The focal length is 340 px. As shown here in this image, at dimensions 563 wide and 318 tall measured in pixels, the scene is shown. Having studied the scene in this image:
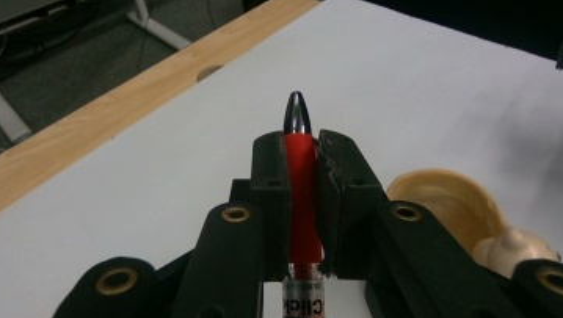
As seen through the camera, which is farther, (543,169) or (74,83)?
(74,83)

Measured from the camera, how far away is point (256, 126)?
1.127ft

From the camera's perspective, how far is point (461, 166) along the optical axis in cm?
30.9

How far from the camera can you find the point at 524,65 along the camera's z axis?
1.322 ft

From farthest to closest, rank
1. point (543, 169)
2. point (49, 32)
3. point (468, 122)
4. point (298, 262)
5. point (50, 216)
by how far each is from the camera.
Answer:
point (49, 32) > point (468, 122) > point (543, 169) > point (50, 216) > point (298, 262)

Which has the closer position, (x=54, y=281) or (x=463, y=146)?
(x=54, y=281)

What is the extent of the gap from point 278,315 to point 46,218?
0.679 ft

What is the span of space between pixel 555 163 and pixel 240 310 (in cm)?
36.1

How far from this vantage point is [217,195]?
0.952 feet

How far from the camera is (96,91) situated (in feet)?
4.57

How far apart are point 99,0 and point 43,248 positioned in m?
2.12

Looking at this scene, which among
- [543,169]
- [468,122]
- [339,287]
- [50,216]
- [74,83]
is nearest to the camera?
[339,287]

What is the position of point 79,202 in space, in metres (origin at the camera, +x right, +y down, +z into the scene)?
(-0.174, 0.038, 0.285)

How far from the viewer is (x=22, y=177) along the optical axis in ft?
1.07

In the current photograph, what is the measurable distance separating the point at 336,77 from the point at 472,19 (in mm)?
731

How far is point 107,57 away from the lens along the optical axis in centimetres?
155.1

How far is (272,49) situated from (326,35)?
0.259 feet

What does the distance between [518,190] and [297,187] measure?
280 mm

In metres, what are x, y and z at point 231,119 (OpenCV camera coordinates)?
(-0.052, -0.041, 0.349)

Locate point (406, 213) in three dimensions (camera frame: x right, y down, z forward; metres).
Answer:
(0.025, 0.011, 0.069)

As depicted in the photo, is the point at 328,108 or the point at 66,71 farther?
the point at 66,71

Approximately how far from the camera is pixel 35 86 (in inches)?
55.77

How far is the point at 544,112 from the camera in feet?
1.15
